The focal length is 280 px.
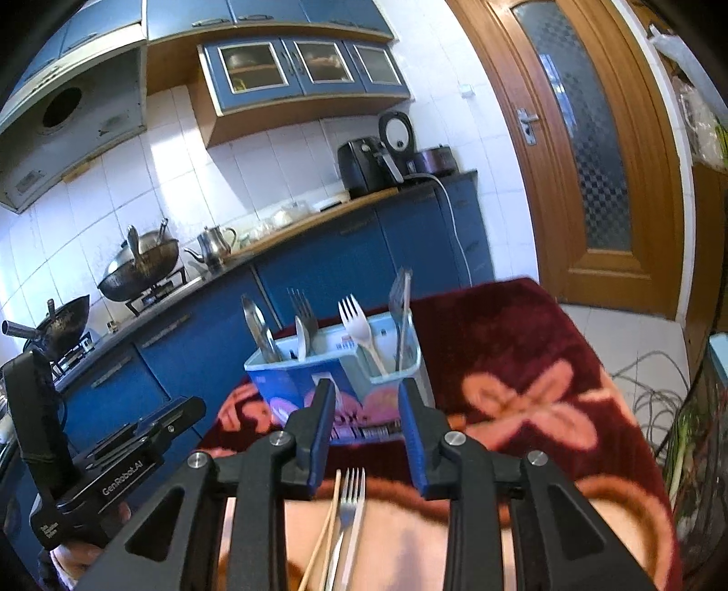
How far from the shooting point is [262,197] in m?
1.14

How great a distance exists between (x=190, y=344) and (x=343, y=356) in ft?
1.82

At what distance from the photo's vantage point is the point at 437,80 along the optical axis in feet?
3.49

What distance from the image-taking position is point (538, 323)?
13.49 inches

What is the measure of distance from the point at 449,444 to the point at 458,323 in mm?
376

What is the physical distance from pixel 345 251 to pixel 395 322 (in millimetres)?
617

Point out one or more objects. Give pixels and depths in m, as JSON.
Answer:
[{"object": "white plastic fork", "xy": [356, 325], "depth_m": 0.298}, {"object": "light blue utensil holder", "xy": [290, 387], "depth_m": 0.266}, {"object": "metal fork", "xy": [351, 509], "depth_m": 0.210}]

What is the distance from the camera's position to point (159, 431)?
0.13 m

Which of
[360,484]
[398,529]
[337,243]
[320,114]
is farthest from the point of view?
[320,114]

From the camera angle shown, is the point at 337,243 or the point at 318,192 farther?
the point at 318,192

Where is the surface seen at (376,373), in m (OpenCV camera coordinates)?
(0.012, 0.063, 0.300)

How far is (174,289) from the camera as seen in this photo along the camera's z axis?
0.76 meters

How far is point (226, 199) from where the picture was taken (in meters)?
1.03

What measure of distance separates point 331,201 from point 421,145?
2.563 feet

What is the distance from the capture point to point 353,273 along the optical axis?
89.4cm

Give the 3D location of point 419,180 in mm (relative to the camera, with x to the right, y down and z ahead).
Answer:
(247, -615, 1152)

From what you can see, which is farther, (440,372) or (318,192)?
(318,192)

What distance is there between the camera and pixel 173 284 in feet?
2.54
